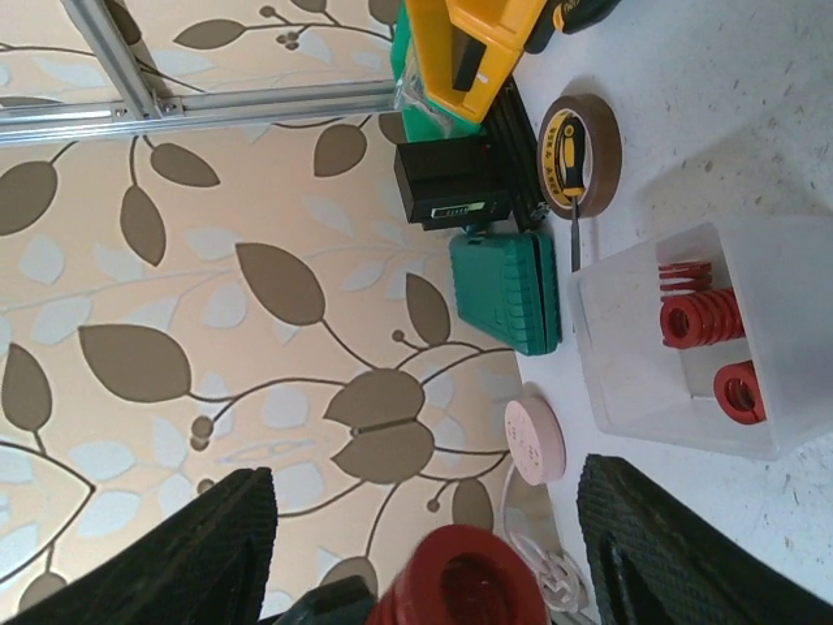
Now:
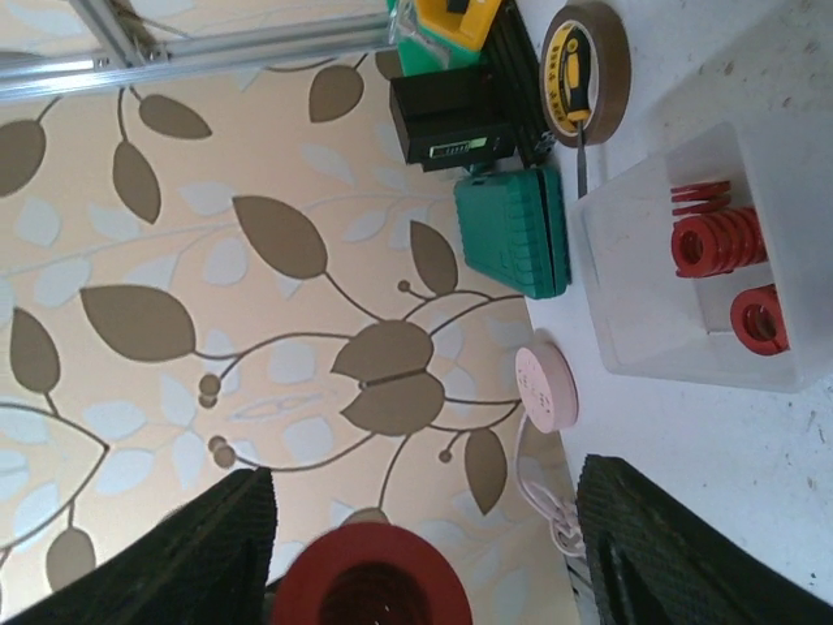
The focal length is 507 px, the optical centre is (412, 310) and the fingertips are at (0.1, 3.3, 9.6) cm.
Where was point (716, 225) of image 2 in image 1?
[700, 305]
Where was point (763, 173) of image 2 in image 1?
[741, 267]
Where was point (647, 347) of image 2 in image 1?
[636, 409]
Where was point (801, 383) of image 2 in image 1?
[777, 453]
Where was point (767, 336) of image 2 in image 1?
[746, 407]
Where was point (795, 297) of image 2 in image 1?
[770, 374]
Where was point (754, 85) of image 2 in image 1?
[730, 183]
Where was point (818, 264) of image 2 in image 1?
[789, 347]
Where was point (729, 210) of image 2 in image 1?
[711, 291]
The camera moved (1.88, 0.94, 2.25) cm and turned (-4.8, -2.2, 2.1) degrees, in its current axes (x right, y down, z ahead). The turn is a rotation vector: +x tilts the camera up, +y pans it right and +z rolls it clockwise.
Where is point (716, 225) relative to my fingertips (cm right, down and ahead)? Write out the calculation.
Match in image 1: (700, 305)
Lens distortion: small
Without the rotation = (700, 305) rotated by (4.8, 2.2, -2.1) degrees = (727, 251)
Shift in y = 251 − 225 = 26 px
Pixels from centre = 251 − 310 = -59 px
Depth = (focal length × move down − pixels from centre × move ahead) ÷ shift = (507 × 0.94 − (-59) × 2.25) ÷ 26 = (476.58 − (-132.75)) ÷ 26 = 609.33 ÷ 26 = 23.4 cm
Right of the camera = (x − centre x) × depth ÷ focal length = (716 − 412) × 23.4 ÷ 507 = 14.0 cm
Down from the camera = (y − centre y) × depth ÷ focal length = (225 − 310) × 23.4 ÷ 507 = -3.9 cm
From the fingertips = (right, down, depth) − fingertips = (14.0, -3.9, 23.4) − (0.1, 3.3, 9.6) = (13.9, -7.2, 13.8) cm
Is that point where the fingertips would close? no
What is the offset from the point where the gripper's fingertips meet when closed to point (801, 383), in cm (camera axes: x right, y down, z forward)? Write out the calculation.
Match in image 1: (777, 453)
Lens distortion: small
Without the rotation = (777, 453) rotated by (4.8, 2.2, -2.1) degrees = (804, 398)
Shift in y = 398 − 383 = 15 px
Pixels from centre = 398 − 310 = 88 px
Depth = (focal length × move down − pixels from centre × move ahead) ÷ shift = (507 × 0.94 − 88 × 2.25) ÷ 15 = (476.58 − 198) ÷ 15 = 278.58 ÷ 15 = 18.6 cm
Right of the camera ≈ 14.5 cm
Down from the camera ≈ 2.7 cm
From the fingertips = (right, down, depth) − fingertips = (14.5, 2.7, 18.6) − (0.1, 3.3, 9.6) = (14.4, -0.6, 9.0) cm
Is that point where the fingertips would close? no
